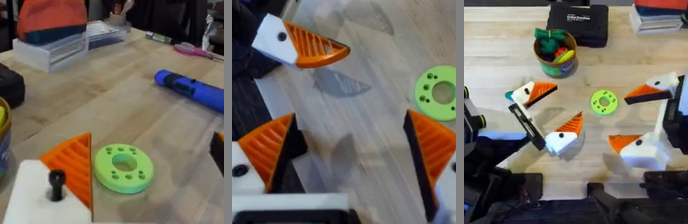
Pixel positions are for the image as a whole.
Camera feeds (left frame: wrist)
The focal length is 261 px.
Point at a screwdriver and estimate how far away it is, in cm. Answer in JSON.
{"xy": [200, 92], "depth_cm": 57.6}
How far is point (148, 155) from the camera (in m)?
0.43
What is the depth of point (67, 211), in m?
0.14
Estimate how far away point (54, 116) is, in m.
0.49
